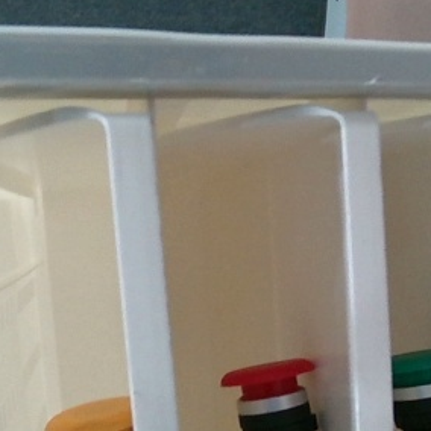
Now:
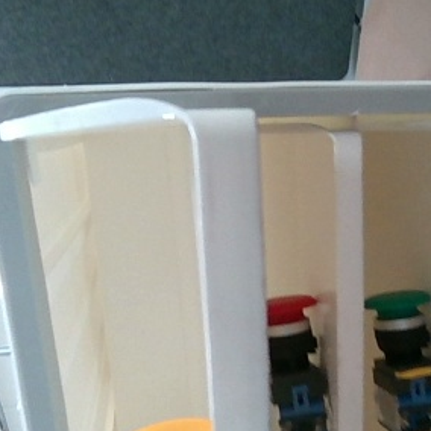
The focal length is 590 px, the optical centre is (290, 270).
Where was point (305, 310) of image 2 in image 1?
[300, 378]
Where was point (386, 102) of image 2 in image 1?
[409, 67]
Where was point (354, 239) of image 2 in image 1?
[373, 259]
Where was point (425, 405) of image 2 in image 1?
out of view
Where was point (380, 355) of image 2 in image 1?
out of view
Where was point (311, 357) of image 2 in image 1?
out of view
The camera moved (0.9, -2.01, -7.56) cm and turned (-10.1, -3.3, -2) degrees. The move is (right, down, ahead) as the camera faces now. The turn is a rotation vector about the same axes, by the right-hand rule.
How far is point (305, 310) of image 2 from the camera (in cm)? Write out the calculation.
Match in image 1: (300, 378)
Lens distortion: small
Without the rotation = (300, 378) rotated by (10.1, 3.3, 2) degrees = (332, 274)
Parallax in y = 274 - 310 = -36 px
Pixels from centre = 274 - 270 = 4 px
Depth = (focal length · move down - pixels from centre · move ahead) / parallax = (590 · (-2.01) - 4 · (-7.56)) / (-36) = (-1185.9 - (-30.24)) / (-36) = -1155.66 / (-36) = 32.1 cm
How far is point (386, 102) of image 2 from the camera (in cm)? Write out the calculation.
Match in image 1: (409, 67)
Lens distortion: small
Without the rotation = (409, 67) rotated by (10.1, 3.3, 2) degrees = (466, -57)
Parallax in y = -57 - 102 = -159 px
Pixels from centre = -57 - 270 = -327 px
Depth = (focal length · move down - pixels from centre · move ahead) / parallax = (590 · (-2.01) - (-327) · (-7.56)) / (-159) = (-1185.9 - 2472.12) / (-159) = -3658.02 / (-159) = 23.0 cm
